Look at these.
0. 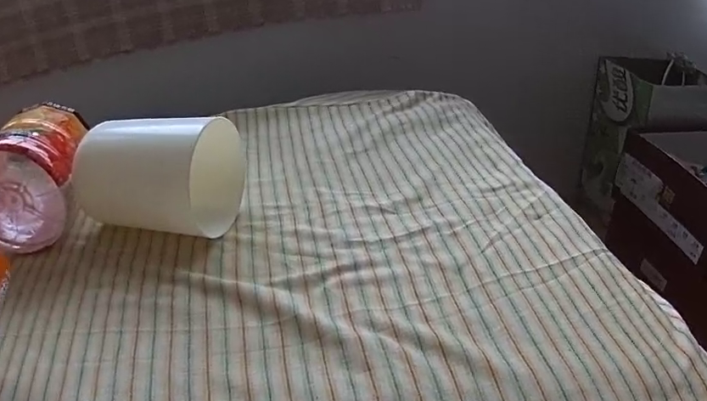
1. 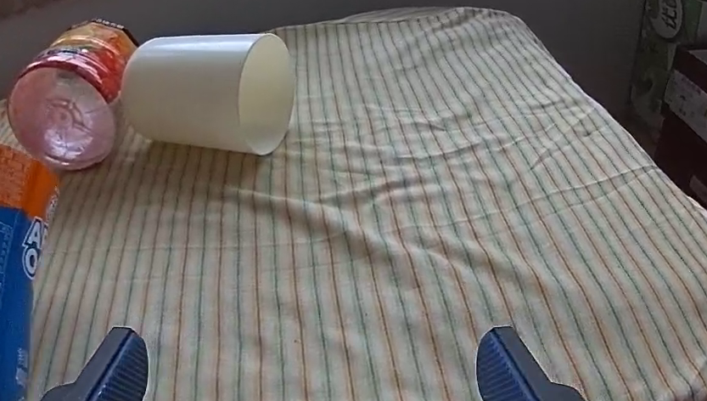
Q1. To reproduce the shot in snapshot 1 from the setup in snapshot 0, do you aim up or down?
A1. Down.

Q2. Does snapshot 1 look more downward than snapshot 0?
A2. Yes.

